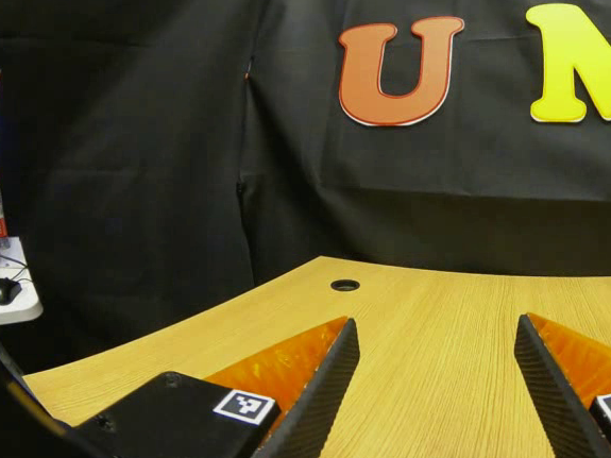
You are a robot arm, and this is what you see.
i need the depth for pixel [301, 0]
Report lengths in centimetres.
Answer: 65.9 centimetres, roughly.
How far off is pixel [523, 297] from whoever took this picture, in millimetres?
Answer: Roughly 427 millimetres.
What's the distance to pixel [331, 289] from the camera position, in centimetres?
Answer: The camera is 54.7 centimetres from pixel [331, 289].
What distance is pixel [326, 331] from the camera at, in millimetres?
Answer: 142 millimetres from the camera.
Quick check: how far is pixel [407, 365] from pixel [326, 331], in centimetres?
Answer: roughly 23.7 centimetres
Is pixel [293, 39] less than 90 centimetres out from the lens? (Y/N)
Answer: Y
